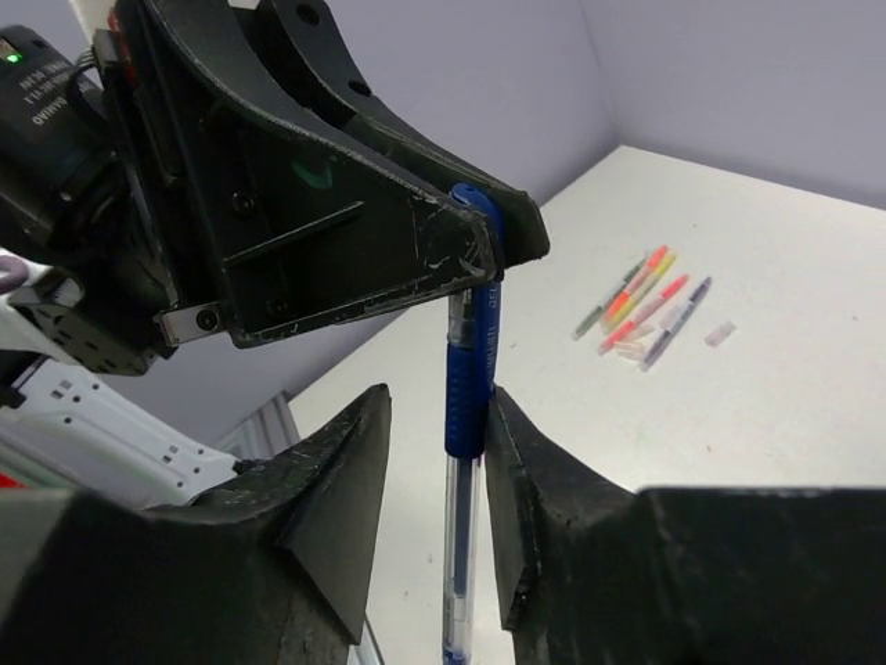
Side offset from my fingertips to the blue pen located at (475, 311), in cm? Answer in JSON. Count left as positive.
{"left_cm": -1.0}
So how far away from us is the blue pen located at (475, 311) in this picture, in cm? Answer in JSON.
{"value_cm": 12.2}
